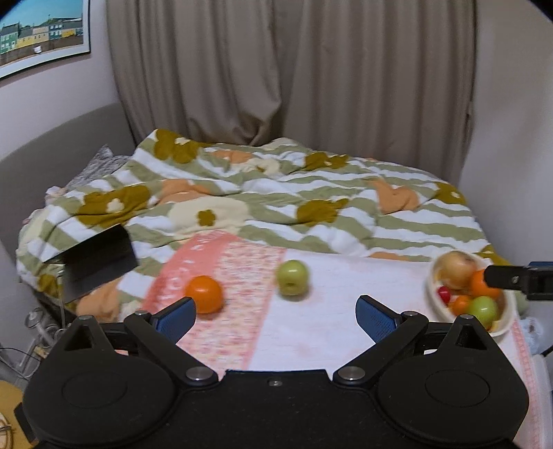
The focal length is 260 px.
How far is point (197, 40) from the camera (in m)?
1.053
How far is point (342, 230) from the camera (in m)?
0.749
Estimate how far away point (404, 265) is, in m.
0.449
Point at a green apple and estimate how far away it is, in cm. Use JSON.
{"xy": [293, 277], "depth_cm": 37.5}
